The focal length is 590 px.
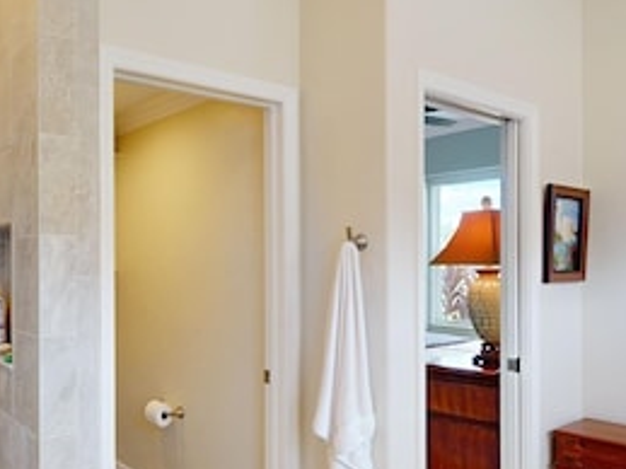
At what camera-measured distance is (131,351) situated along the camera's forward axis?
11.5 ft

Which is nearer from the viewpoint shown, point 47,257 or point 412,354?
point 47,257

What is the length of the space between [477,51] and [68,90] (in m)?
1.70

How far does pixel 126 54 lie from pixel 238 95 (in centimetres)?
50

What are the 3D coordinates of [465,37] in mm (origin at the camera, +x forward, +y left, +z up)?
(2625, -554, 776)

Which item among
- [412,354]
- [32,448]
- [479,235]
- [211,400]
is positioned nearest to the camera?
[32,448]

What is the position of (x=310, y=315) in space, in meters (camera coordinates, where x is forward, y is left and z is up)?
(2.44, 0.04, -0.33)

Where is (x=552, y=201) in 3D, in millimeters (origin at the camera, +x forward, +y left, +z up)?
(3059, -1019, 136)

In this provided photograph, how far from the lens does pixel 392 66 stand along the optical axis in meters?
2.25

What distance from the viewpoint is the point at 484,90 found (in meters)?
2.70

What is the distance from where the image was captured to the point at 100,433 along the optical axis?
5.88 ft

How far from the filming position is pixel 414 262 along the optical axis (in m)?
2.32

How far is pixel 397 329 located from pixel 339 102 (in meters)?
0.87

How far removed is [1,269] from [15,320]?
1.13ft

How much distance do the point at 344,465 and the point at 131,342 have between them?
1.81 meters

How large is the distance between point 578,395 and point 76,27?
9.61 feet

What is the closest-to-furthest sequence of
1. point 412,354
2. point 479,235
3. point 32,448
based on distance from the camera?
point 32,448 → point 412,354 → point 479,235

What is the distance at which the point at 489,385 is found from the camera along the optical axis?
3.20 meters

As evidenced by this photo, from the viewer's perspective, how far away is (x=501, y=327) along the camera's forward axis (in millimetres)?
3061

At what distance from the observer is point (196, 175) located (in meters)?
3.03

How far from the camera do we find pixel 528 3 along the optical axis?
3019 mm

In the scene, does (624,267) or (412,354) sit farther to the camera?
(624,267)
